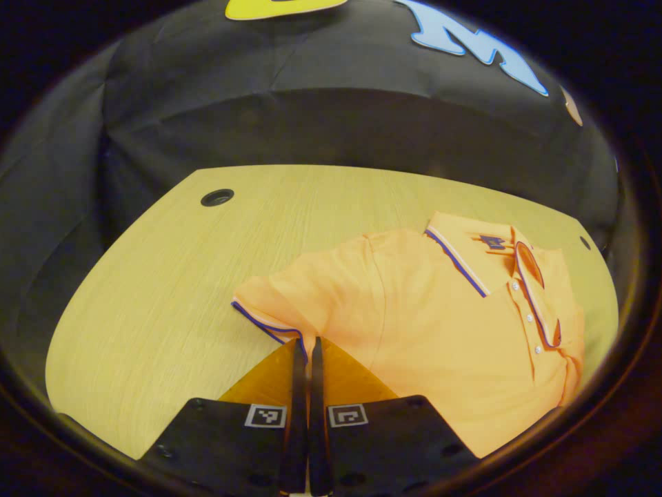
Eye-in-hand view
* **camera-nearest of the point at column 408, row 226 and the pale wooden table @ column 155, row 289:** the pale wooden table @ column 155, row 289
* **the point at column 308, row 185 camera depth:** 33.9 cm
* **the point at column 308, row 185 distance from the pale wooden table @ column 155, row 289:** 27.6 cm
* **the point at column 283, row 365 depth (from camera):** 10.6 cm
